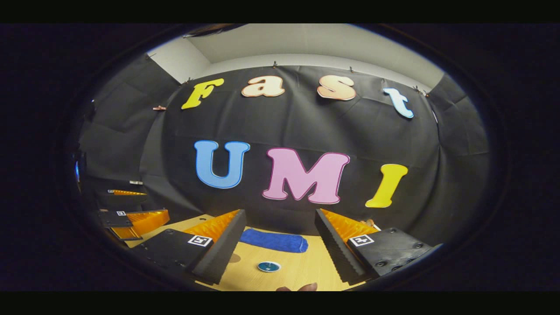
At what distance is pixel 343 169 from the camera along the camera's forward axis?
541mm

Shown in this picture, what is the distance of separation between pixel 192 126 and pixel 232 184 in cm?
47.3

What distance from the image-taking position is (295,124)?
0.550 m

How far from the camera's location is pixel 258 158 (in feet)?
1.930

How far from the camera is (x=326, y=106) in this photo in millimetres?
520

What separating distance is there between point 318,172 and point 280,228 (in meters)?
0.381

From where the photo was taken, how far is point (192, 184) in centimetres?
68.1

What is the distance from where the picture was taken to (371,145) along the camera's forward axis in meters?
0.501

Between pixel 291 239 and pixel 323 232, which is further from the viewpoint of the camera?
pixel 291 239

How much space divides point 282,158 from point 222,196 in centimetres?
39.5

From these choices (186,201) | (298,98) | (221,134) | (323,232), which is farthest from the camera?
(186,201)

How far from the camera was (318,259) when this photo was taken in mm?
479

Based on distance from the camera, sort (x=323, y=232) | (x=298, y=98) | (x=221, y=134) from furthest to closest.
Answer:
1. (x=221, y=134)
2. (x=298, y=98)
3. (x=323, y=232)

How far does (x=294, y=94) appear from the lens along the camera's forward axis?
1.751ft

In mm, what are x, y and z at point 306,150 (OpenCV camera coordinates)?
(110, -84, 558)

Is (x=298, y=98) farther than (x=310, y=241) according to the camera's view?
No

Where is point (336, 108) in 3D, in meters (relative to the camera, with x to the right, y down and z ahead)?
(0.259, -0.312, 0.511)

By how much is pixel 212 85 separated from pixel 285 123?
1.933 feet

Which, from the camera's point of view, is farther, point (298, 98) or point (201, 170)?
point (201, 170)

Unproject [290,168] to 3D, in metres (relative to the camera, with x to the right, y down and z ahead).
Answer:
(0.045, 0.001, 0.575)

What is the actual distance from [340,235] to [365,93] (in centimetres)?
75.8

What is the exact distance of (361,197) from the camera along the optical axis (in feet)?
1.768

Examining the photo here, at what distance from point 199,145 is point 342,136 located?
0.727 metres
